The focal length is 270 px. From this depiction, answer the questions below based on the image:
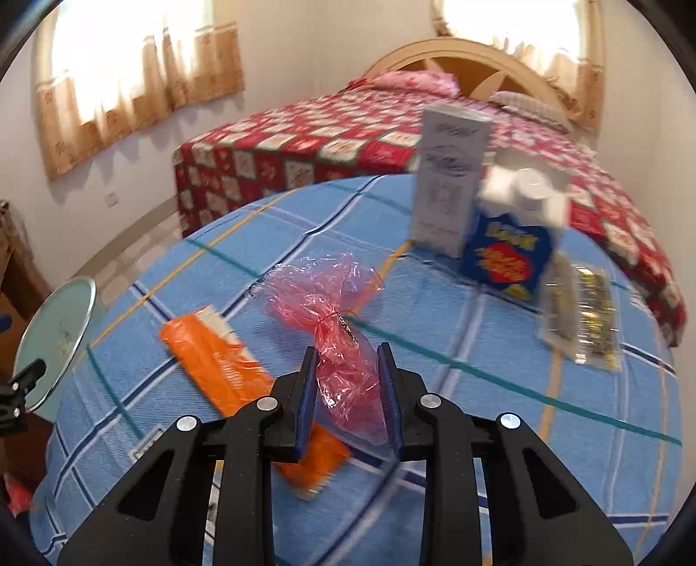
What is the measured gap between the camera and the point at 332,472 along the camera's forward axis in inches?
4.51

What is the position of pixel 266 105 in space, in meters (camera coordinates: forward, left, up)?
(1.897, 0.677, 1.574)

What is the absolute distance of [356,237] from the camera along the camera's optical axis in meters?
0.250

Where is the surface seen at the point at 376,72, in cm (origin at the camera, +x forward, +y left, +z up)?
(183.5, -29.6, 190.7)

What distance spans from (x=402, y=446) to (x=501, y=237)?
175 millimetres

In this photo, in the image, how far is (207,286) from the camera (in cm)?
20.7

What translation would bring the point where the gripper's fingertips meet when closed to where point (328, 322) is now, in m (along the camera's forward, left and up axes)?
(0.008, 0.009, 0.018)

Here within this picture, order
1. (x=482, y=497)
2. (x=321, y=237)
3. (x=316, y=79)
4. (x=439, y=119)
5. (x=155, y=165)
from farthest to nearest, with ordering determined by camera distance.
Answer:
(x=316, y=79) > (x=155, y=165) > (x=321, y=237) > (x=439, y=119) > (x=482, y=497)

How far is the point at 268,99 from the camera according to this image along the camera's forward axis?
186.7cm

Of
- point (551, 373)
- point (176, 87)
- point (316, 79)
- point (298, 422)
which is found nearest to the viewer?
point (298, 422)

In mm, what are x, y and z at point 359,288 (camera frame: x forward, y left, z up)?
(159, -9, -1)

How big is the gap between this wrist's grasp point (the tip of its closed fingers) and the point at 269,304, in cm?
5.5

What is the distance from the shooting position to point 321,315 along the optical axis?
0.140 metres

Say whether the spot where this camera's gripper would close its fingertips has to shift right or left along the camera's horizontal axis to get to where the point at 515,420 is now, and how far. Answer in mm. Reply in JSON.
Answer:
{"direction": "right", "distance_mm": 49}

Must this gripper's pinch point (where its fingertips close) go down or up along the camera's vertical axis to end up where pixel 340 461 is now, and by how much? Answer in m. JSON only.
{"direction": "down", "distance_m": 0.054}

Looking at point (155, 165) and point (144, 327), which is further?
point (155, 165)

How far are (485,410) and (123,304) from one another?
0.304 m

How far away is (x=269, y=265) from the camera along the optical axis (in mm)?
224

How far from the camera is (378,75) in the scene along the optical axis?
1.601 metres

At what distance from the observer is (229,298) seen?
0.199 meters

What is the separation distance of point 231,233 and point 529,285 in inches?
11.21

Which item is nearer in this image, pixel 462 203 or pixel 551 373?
pixel 551 373

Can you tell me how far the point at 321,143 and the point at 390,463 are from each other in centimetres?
57.3

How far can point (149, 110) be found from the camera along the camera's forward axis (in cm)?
104.2

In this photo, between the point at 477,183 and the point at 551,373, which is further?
the point at 477,183

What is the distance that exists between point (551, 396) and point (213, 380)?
215mm

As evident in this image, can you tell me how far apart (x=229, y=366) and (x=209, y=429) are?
0.079 meters
